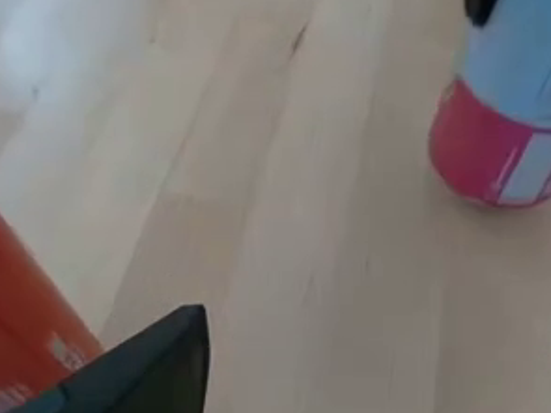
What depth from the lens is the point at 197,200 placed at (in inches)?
11.87

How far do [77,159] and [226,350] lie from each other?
0.139m

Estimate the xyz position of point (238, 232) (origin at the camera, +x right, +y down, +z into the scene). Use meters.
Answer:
(-0.017, 0.012, 0.287)

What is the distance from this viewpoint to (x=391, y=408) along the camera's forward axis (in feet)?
0.751

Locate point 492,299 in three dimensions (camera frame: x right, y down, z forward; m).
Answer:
(0.092, 0.040, 0.252)

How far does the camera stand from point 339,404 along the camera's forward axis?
9.14 inches

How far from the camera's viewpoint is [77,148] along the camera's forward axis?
1.086 feet

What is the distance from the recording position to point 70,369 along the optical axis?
20.4cm

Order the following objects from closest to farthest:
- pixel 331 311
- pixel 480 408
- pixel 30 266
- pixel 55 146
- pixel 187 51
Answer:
1. pixel 30 266
2. pixel 480 408
3. pixel 331 311
4. pixel 55 146
5. pixel 187 51

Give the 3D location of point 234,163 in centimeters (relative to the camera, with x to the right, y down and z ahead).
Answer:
(-2.0, -2.1, 31.4)

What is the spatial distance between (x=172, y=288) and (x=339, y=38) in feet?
0.605

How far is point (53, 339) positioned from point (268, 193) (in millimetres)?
134

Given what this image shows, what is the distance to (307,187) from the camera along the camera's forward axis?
30.0 cm

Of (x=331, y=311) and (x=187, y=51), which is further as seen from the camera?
(x=187, y=51)

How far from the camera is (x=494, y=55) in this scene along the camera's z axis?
0.220 meters

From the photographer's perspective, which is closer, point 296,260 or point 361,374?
point 361,374

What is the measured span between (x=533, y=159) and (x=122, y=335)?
184 millimetres

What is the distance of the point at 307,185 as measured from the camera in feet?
0.986

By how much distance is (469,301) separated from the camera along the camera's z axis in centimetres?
25.3

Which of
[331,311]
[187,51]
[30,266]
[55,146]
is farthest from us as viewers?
[187,51]

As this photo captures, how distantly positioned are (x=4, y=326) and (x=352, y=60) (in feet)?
0.812

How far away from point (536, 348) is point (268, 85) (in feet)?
0.653

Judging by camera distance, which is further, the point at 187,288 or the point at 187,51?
the point at 187,51
